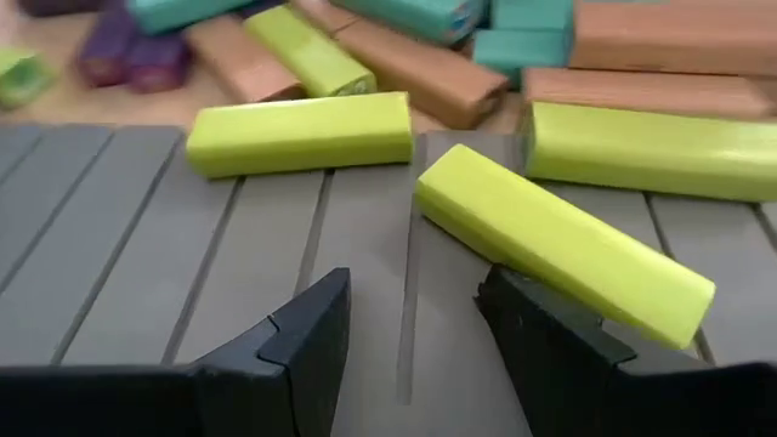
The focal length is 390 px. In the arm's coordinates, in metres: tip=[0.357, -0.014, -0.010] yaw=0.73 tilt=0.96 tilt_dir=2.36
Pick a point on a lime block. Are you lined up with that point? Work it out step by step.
Lime block: at (565, 243)
Going straight down, the gripper lands at: (426, 291)
Offset right in the picture ~ 0.035 m
Offset up in the picture ~ 0.003 m
Picture right, in the arm's axes = (cos(yaw), sin(yaw)) = (cos(0.73), sin(0.73)) = (0.745, 0.667)
Picture up, in the arm's axes = (-sin(yaw), cos(yaw)) = (-0.667, 0.745)
Move = offset right * picture right + offset up * picture up = 0.035 * (0.745, 0.667) + 0.003 * (-0.667, 0.745) = (0.024, 0.026) m
Goal = tip + move = (0.357, -0.014) + (0.024, 0.026) = (0.381, 0.012) m
Length of the move = sqrt(0.024**2 + 0.026**2) = 0.035 m
Lined up (within 0.02 m)? 0.035 >= 0.02, so no
